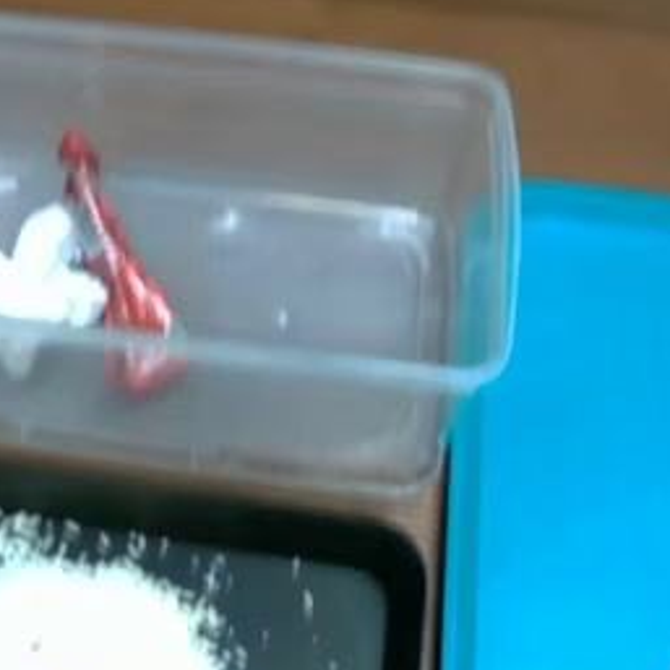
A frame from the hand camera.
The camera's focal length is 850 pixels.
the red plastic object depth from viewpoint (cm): 41.7
